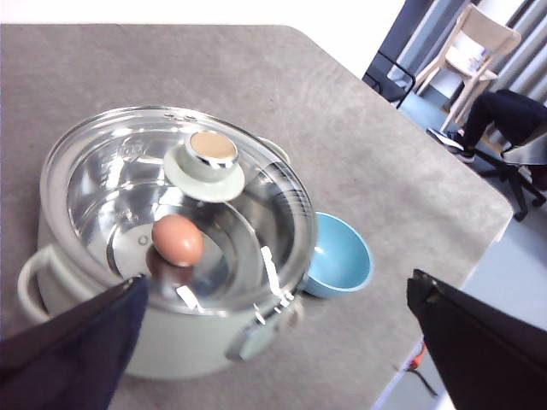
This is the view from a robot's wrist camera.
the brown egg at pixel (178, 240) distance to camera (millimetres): 373
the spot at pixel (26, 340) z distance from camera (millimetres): 86
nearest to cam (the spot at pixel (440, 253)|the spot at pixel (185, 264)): spot at pixel (185, 264)
